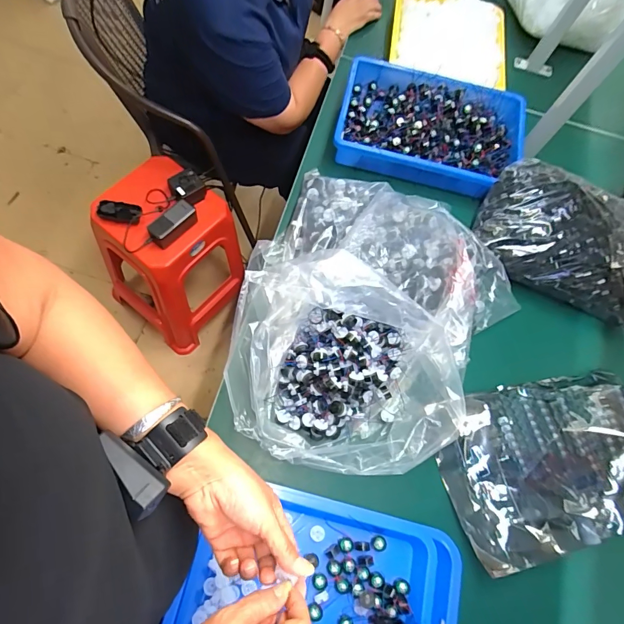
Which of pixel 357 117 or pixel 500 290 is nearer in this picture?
pixel 500 290

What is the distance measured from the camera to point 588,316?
807mm

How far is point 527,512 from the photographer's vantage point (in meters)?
0.581

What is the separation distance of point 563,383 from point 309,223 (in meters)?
0.515

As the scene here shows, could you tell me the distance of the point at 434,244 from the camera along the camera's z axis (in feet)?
2.315

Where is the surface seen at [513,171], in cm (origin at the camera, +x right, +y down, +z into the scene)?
(36.2, -24.8, 78.7)

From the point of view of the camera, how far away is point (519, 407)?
661 millimetres

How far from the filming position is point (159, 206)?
3.380ft

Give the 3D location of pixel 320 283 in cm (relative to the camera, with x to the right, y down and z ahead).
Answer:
(0.8, -3.3, 52.6)

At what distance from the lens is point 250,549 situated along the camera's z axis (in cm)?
33.0

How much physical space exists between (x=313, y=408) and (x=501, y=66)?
957 millimetres

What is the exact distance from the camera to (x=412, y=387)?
0.647 metres

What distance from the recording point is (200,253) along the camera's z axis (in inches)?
41.82

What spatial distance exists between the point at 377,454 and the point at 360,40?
1.027 meters

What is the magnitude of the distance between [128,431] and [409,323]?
0.375 metres

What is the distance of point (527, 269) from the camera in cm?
73.9

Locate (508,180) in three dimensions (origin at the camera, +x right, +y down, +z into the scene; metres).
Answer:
(0.355, -0.233, 0.788)

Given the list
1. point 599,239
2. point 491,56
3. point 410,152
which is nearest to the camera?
point 599,239

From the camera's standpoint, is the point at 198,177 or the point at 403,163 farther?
the point at 198,177

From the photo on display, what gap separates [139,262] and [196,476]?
81.4cm

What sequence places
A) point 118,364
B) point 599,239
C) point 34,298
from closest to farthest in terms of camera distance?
point 34,298
point 118,364
point 599,239

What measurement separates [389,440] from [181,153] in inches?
45.40

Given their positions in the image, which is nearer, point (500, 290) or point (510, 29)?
point (500, 290)
